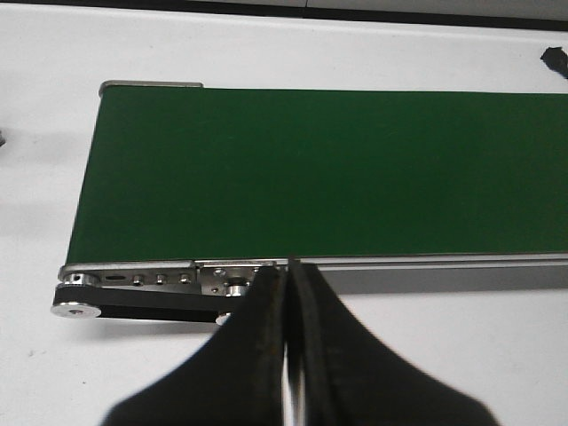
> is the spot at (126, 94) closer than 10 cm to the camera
No.
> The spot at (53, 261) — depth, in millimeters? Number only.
338
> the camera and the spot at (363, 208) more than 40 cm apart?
No.
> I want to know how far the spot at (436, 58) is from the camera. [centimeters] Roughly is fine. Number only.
51
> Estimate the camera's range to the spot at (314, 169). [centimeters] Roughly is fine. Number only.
32
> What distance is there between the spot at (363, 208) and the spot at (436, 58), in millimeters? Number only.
285
